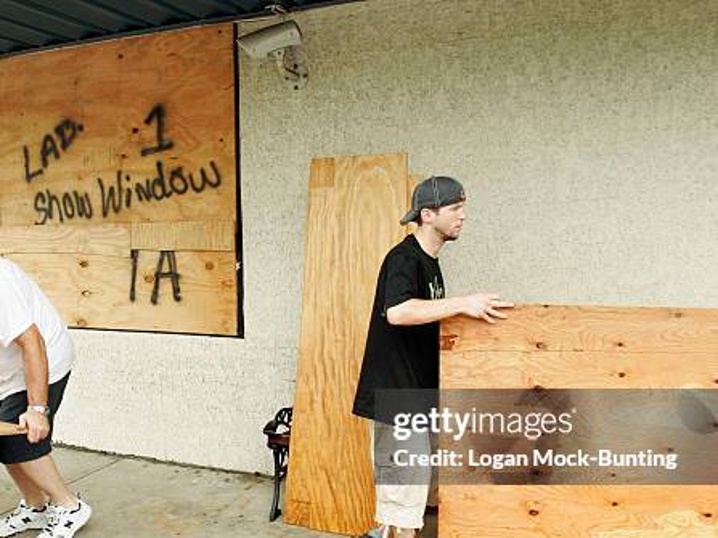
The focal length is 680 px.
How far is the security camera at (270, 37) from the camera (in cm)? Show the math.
Opposite edges: (241, 50), (301, 30)
Physical size ≈ 37.0 cm
Size in pixels = √((301 - 241)² + (50 - 30)²) = 63 px
Depth = focal length × physical size / size in pixels = 680 × 37.0 / 63 = 399.4 cm
